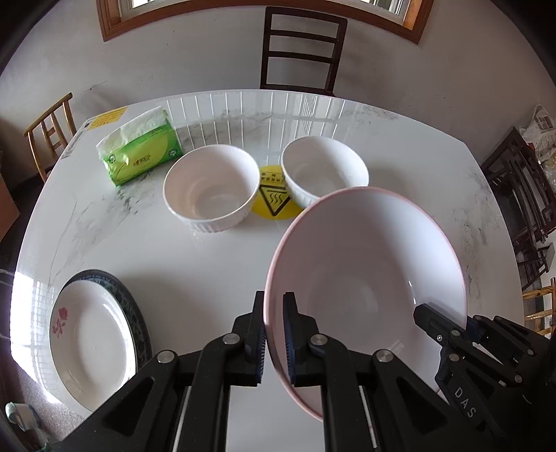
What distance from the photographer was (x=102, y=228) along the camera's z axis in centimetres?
25.6

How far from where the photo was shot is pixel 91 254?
0.780 feet

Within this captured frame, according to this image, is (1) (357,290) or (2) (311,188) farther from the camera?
(2) (311,188)

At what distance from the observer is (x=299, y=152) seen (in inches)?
10.71

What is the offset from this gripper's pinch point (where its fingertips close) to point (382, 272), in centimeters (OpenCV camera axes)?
(9.2, -0.7, 3.2)

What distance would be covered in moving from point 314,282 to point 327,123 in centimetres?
36.6

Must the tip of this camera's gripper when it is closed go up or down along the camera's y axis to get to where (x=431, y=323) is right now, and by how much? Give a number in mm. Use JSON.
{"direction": "down", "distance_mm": 26}

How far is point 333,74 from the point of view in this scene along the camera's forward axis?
730 millimetres

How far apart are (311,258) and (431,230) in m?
0.098

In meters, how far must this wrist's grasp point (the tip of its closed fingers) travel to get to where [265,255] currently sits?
0.131

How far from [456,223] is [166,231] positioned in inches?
20.31

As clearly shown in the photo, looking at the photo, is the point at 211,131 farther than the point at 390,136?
No

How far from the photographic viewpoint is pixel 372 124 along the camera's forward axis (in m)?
0.406

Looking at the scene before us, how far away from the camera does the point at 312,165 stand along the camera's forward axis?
292 mm

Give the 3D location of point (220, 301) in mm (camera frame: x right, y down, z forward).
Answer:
(-61, 70, 233)

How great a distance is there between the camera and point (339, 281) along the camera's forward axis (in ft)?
0.536

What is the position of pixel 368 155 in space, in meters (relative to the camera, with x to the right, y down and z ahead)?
(0.180, -0.162, 0.355)

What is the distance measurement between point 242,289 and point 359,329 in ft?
0.451

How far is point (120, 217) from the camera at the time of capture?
0.874 feet

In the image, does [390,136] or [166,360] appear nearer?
[166,360]

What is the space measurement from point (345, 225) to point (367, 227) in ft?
0.063

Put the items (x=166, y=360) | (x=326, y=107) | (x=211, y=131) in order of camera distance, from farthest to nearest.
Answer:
(x=326, y=107) → (x=211, y=131) → (x=166, y=360)

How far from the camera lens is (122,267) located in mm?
236

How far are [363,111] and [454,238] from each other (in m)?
0.363

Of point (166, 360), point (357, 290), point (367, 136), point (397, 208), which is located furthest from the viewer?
point (367, 136)

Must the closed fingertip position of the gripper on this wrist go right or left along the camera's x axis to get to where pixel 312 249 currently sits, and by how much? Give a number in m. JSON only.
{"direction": "right", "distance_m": 0.027}

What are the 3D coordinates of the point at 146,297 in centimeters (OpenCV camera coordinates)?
(-16.0, 7.1, 22.5)
